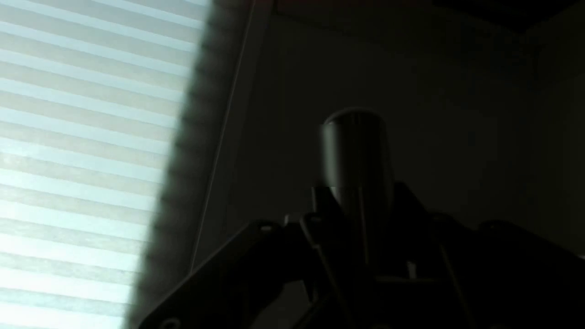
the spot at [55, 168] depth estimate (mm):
614
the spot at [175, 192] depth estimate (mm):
659
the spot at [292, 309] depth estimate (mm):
630
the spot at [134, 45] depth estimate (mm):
673
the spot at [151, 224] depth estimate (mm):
642
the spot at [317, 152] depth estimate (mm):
673
